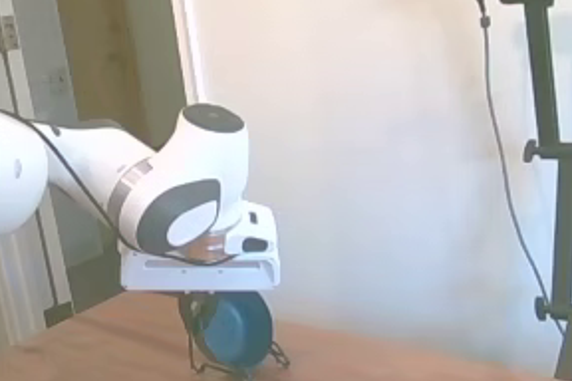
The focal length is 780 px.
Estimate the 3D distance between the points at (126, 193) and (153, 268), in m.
0.182
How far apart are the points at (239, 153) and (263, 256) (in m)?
0.158
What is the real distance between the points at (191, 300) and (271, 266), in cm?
11.7
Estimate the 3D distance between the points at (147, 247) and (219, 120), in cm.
15.5
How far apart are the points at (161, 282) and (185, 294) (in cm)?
4.2
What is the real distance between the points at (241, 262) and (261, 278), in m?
0.036
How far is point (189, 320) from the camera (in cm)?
102.3
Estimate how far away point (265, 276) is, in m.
0.975
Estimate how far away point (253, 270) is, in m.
0.967
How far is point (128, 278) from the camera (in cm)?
95.6
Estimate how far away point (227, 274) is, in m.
0.967
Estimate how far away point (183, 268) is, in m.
0.955
